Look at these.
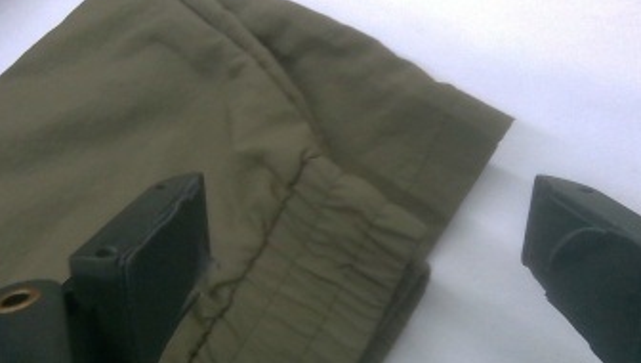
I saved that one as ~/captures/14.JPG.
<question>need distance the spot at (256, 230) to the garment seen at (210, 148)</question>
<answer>Approximately 5.4 centimetres.</answer>
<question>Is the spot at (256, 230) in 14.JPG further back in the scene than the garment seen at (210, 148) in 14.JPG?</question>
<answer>No</answer>
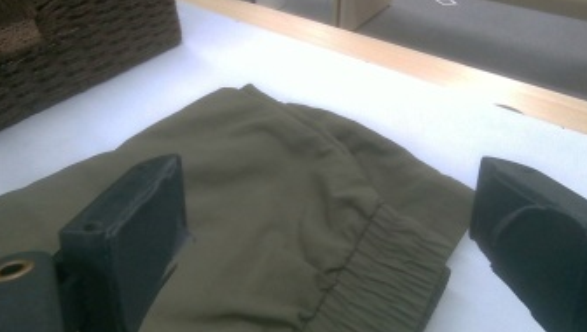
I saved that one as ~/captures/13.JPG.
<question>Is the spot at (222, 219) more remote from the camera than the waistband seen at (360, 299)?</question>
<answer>Yes</answer>
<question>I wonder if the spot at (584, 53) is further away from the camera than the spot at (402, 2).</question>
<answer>No</answer>
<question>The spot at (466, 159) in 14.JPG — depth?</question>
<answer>Close to 14.9 centimetres.</answer>
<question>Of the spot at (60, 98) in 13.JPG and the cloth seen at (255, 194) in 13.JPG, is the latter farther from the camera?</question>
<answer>No</answer>
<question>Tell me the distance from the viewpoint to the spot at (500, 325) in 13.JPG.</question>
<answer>Its depth is about 21.9 centimetres.</answer>
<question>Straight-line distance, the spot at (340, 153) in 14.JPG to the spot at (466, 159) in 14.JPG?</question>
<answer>That's roughly 4.9 centimetres.</answer>
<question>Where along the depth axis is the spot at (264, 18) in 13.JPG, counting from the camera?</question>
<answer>56.3 centimetres or so.</answer>
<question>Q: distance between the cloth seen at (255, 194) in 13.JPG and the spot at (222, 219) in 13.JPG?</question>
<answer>It comes to 3.0 centimetres.</answer>
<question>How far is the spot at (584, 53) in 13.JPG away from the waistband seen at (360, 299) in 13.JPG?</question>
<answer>About 223.0 centimetres, straight-line.</answer>
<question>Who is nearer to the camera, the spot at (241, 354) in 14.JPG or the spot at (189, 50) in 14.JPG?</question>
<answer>The nearer one is the spot at (241, 354) in 14.JPG.</answer>
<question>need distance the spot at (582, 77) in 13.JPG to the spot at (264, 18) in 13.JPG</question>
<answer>That's roughly 174.4 centimetres.</answer>
